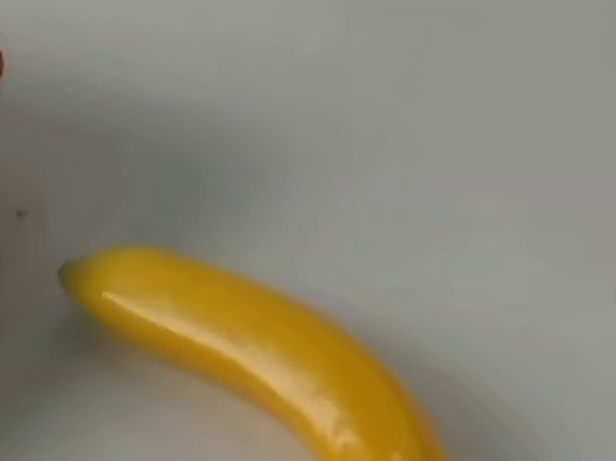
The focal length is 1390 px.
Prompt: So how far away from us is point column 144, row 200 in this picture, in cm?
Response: ~55.1 centimeters

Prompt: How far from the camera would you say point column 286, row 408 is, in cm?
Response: ~44.0 centimeters

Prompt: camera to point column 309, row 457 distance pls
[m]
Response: ~0.455 meters

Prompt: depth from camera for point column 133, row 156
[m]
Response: ~0.571 meters

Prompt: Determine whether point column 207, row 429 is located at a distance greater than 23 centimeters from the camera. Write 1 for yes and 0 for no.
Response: 1

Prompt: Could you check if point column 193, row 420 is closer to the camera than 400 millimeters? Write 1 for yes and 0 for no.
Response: 0

